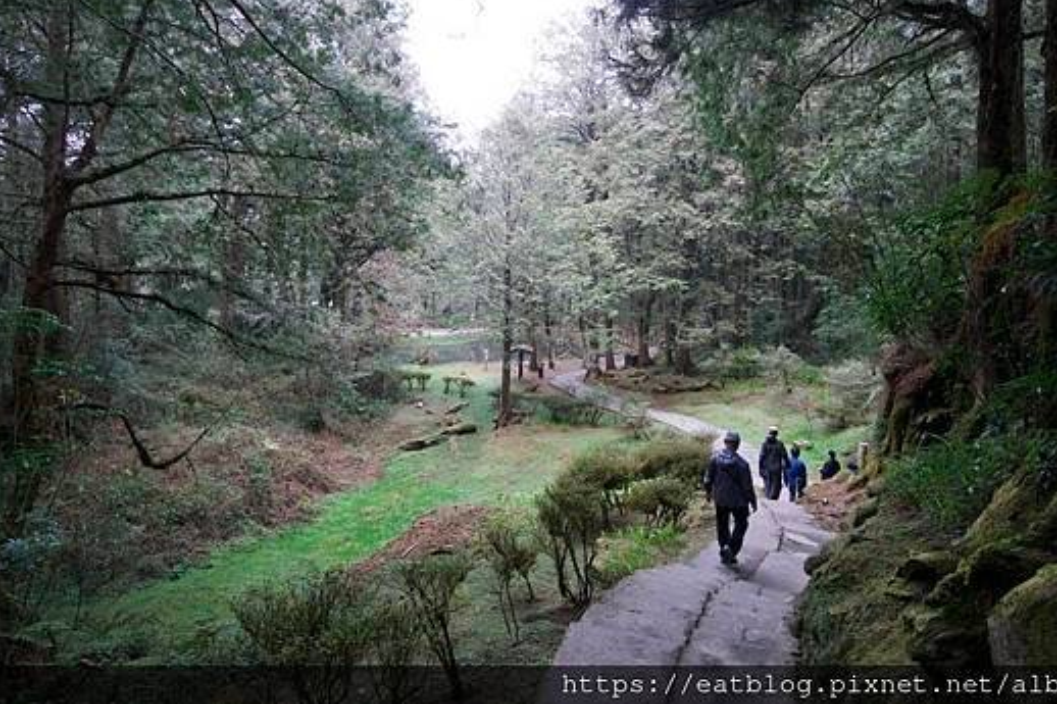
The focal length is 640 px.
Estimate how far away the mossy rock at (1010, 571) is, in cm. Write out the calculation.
Edges: (962, 577), (1051, 555)
Actual size: about 35.3 cm
Size in the image = sqrt((1051 - 962)^2 + (577 - 555)^2) = 92 px
Depth = focal length * actual size / size in the image = 640 * 35.3 / 92 = 245.6 cm
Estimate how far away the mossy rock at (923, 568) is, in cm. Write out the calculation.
Edges: (896, 572), (956, 564)
Actual size: about 29.3 cm
Size in the image = sqrt((956 - 896)^2 + (572 - 564)^2) = 61 px
Depth = focal length * actual size / size in the image = 640 * 29.3 / 61 = 307.4 cm
